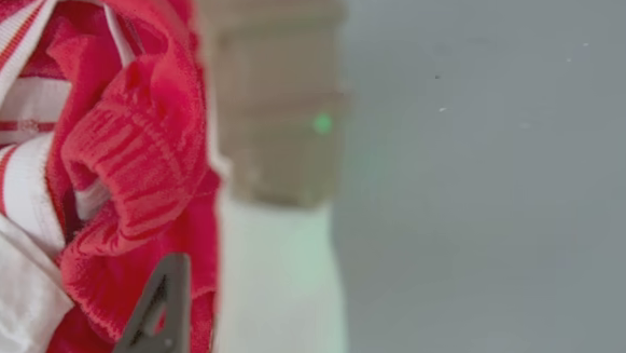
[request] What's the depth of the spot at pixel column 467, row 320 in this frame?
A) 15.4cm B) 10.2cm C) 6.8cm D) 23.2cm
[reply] D
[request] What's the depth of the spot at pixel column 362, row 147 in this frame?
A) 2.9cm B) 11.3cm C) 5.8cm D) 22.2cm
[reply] D
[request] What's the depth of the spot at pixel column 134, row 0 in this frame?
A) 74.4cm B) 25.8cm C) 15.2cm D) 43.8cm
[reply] C
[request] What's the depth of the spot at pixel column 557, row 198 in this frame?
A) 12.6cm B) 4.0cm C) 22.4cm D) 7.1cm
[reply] C
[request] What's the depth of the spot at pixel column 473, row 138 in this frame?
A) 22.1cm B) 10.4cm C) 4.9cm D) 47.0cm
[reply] A
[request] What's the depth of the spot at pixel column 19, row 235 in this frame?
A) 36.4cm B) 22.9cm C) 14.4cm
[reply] C
